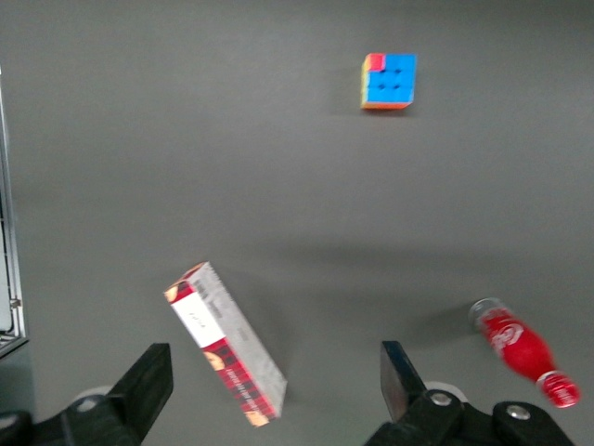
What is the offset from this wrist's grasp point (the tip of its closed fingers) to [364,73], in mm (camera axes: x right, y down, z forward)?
(93, -246, 288)

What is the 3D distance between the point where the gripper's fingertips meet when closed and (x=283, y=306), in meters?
0.40

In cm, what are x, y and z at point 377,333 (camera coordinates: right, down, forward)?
(12.0, 16.2, 55.5)

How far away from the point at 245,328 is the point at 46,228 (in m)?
0.35

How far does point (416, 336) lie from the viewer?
0.55 metres

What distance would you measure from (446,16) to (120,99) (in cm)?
45.6

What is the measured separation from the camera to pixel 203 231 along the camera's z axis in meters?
0.54

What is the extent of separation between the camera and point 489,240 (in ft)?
1.68

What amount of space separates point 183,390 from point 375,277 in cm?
37.6

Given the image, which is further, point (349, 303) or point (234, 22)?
point (349, 303)

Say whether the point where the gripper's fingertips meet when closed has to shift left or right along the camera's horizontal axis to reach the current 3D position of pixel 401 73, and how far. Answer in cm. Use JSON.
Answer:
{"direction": "right", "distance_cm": 13.2}

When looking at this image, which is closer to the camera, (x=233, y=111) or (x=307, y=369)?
(x=233, y=111)

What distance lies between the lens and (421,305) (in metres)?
0.54

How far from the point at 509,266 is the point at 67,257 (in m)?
0.68

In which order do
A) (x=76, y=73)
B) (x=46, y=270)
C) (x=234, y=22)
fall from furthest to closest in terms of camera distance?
(x=46, y=270)
(x=76, y=73)
(x=234, y=22)

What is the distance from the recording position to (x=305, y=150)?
1.656 feet

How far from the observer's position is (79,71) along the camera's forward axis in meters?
0.51

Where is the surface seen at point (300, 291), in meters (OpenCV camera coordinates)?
(0.001, 0.097, 0.550)

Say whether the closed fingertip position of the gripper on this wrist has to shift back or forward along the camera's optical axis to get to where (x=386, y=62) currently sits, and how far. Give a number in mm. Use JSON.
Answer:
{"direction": "forward", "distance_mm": 258}

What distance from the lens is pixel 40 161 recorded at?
540mm

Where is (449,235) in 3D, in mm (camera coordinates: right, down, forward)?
(215, 11, 514)

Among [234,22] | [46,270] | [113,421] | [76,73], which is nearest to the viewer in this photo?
[113,421]

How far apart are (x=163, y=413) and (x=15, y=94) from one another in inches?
21.78

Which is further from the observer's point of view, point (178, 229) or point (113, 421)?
point (178, 229)

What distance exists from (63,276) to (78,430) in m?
0.58

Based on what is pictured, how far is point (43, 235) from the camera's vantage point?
1.855 feet

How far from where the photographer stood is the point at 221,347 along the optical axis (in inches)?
19.31
